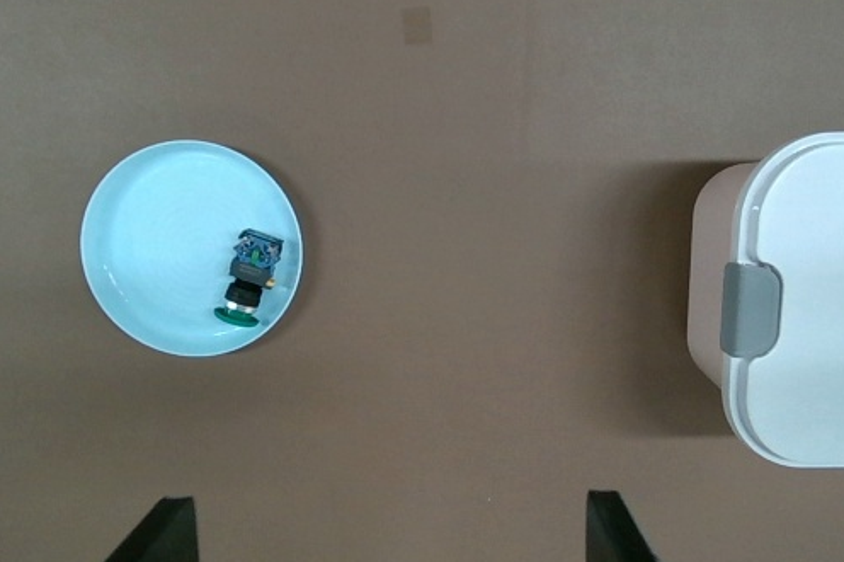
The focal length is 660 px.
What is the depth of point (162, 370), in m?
0.59
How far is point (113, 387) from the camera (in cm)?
59.0
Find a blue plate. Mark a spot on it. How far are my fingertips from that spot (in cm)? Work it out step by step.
Where the fingertips would meet: pixel (396, 505), depth ≈ 16.4 cm
Blue plate: pixel (169, 213), depth ≈ 56.6 cm
Ahead = object depth − fingertip depth = 56.6 − 16.4 = 40.2 cm
Right of the fingertips ≈ -22.1 cm
Down from the fingertips ≈ -9.9 cm
Distance = √(ahead² + right² + down²) = √(40.2² + (-22.1)² + (-9.9)²) = 46.9 cm
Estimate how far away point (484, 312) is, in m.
0.59
